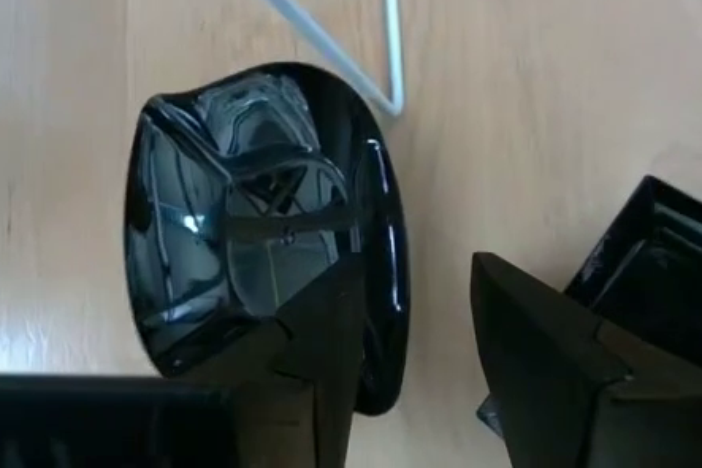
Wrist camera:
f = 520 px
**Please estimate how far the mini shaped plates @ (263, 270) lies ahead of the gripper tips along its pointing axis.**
3.2 cm forward.

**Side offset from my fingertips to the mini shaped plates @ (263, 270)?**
For the mini shaped plates @ (263, 270): 3.6 cm to the left.

